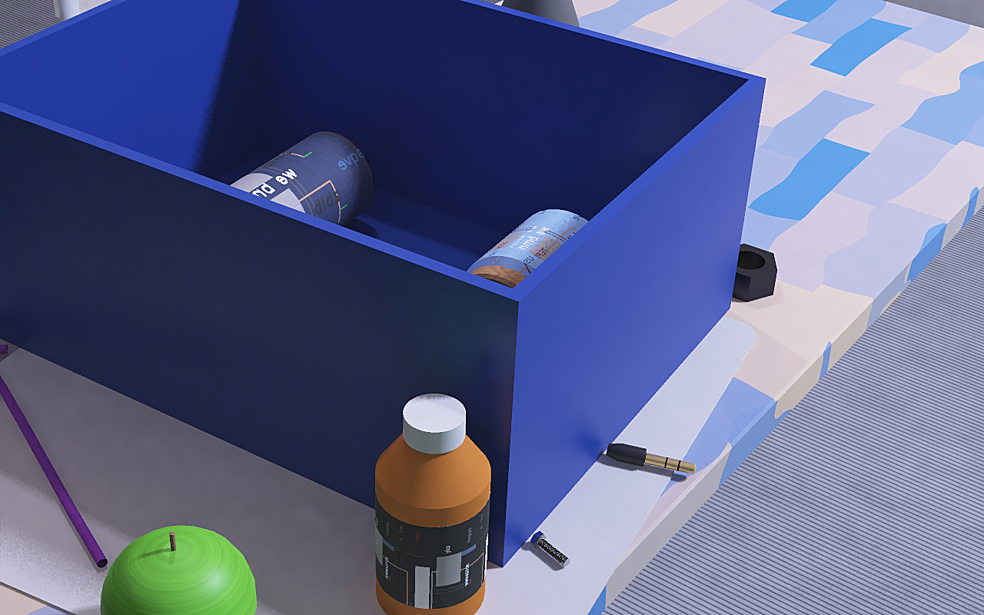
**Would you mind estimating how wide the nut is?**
Probably around 2.9cm.

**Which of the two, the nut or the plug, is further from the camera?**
It would be the nut.

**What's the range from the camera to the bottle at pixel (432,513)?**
Estimated at 70.2cm.

